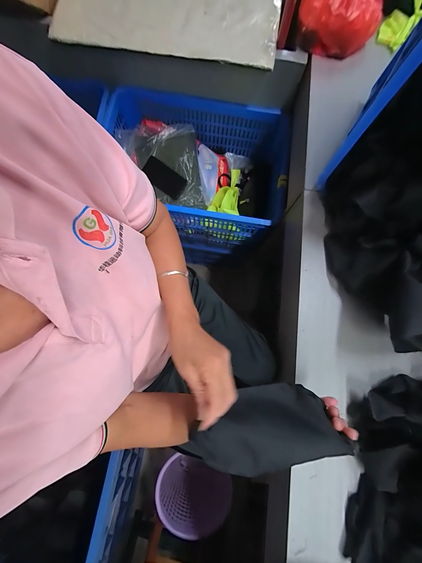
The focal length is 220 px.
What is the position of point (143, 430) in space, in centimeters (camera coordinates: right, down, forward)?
(-10.3, 22.7, 33.1)

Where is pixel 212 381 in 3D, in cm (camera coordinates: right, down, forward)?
(0.2, 12.0, 26.0)

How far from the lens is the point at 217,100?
0.702 m

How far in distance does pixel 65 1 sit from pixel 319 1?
2.177ft

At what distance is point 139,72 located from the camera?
634 mm

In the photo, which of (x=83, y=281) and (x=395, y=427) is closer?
(x=83, y=281)

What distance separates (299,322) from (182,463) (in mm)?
1005

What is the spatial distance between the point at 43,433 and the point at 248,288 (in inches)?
32.98

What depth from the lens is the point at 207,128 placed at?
2.608 ft

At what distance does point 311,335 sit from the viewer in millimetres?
450

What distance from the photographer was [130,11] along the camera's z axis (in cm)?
57.3

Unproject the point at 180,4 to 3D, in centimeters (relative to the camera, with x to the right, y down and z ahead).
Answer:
(-8.4, -77.3, 60.7)

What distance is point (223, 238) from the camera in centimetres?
83.8

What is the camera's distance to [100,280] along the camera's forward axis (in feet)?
0.815

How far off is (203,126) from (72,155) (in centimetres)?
76.0

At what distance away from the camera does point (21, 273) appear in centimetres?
15.3

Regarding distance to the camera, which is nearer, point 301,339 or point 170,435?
point 170,435

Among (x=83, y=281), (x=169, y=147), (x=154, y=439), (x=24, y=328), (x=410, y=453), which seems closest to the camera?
(x=24, y=328)

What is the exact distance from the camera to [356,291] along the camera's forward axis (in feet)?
1.474

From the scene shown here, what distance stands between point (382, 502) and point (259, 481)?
595 mm

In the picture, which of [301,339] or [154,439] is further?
[301,339]

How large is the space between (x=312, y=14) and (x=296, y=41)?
54mm

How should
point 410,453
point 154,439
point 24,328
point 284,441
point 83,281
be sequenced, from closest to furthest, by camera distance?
point 24,328 < point 83,281 < point 284,441 < point 154,439 < point 410,453
